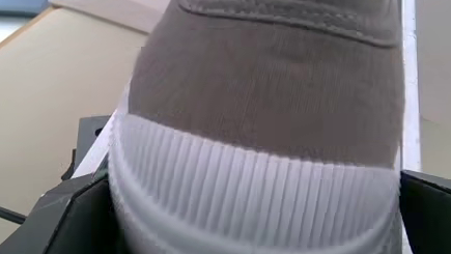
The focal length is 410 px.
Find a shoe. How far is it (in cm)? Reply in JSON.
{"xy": [257, 134], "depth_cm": 7.2}
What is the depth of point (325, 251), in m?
0.07
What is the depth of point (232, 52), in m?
0.07
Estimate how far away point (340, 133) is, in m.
0.07
